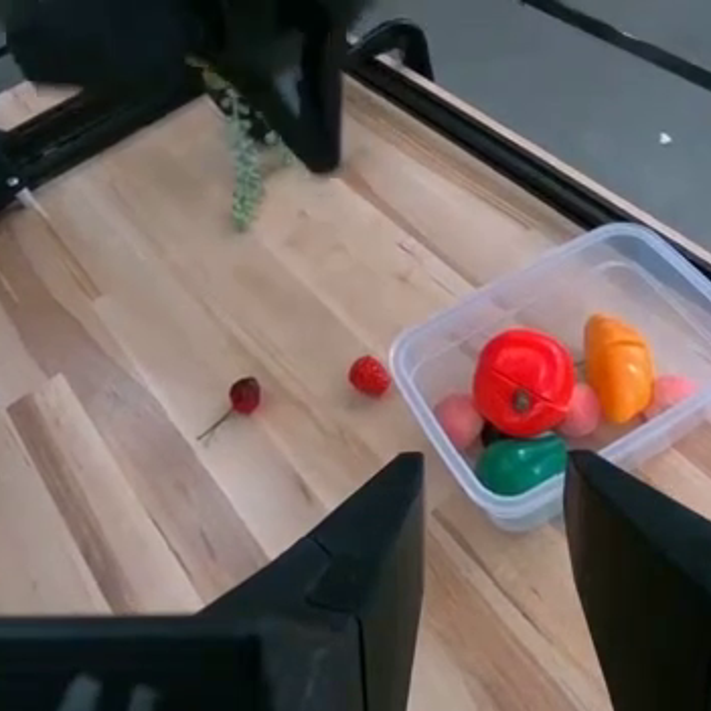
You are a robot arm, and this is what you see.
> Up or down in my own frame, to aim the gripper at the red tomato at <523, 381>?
down
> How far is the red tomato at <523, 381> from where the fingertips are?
around 24.8 centimeters
